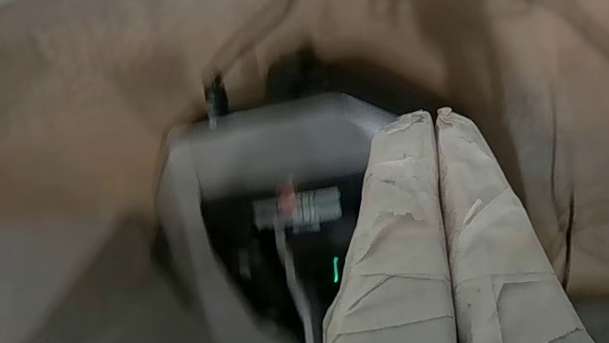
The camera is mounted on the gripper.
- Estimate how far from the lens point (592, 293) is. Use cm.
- roughly 102.3 cm
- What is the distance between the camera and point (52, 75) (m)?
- roughly 1.017 m
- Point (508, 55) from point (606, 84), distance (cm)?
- roughly 16.1 cm
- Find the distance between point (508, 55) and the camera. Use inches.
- roughly 30.8 in
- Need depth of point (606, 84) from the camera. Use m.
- roughly 0.768 m
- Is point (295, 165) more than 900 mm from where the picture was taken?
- nope
